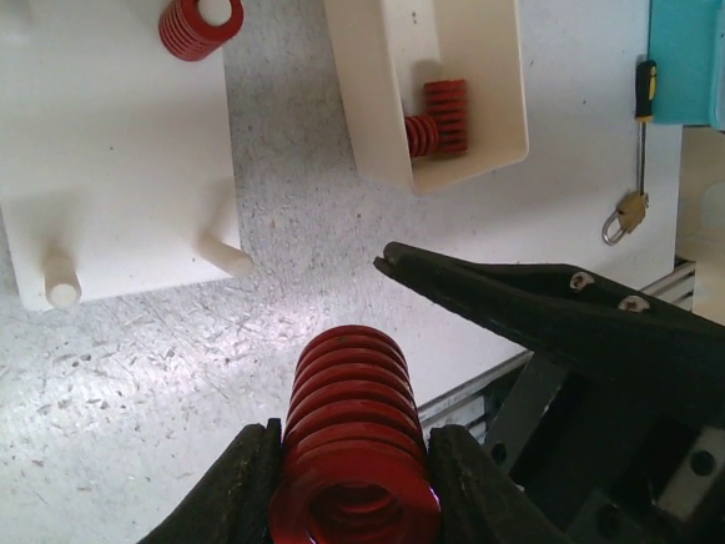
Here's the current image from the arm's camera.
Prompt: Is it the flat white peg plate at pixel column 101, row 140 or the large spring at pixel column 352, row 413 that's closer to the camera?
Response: the large spring

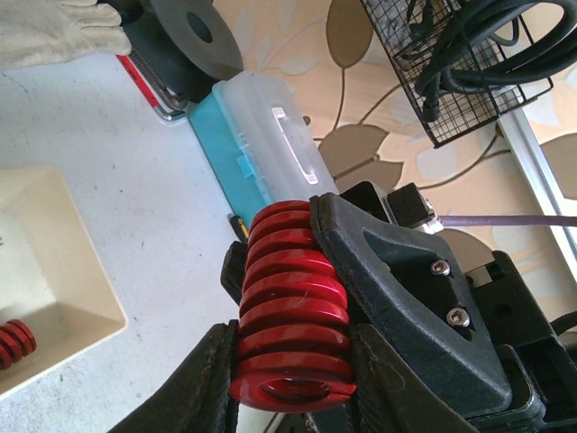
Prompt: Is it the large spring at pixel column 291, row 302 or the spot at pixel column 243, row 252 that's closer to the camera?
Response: the large spring at pixel column 291, row 302

